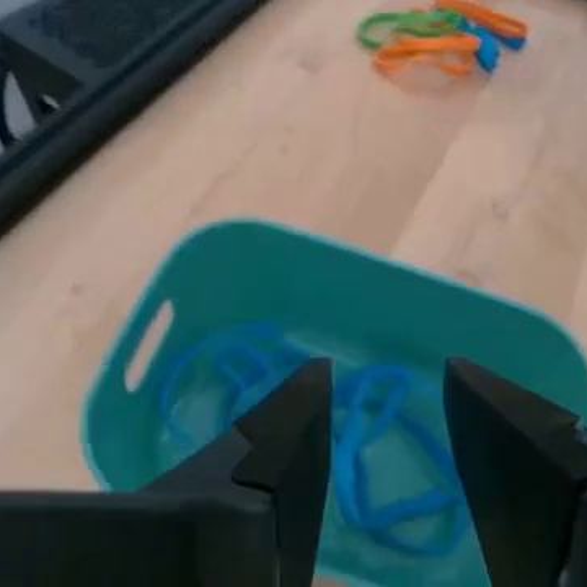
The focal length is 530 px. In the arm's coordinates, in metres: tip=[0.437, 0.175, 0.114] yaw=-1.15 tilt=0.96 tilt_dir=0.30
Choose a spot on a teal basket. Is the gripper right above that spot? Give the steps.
Teal basket: at (370, 312)
Where the gripper would land: (320, 514)
Offset right in the image ~ 0.014 m
Offset up in the image ~ 0.068 m
Image right, in the arm's axes = (cos(yaw), sin(yaw)) = (cos(-1.15), sin(-1.15)) = (0.408, -0.913)
Image up, in the arm's axes = (-sin(yaw), cos(yaw)) = (0.913, 0.408)
Move = offset right * image right + offset up * image up = 0.014 * (0.408, -0.913) + 0.068 * (0.913, 0.408) = (0.068, 0.015) m
Target = tip + move = (0.437, 0.175) + (0.068, 0.015) = (0.505, 0.190) m
Length of the move = sqrt(0.068**2 + 0.015**2) = 0.070 m
Lined up (within 0.02 m)? 0.070 >= 0.02, so no
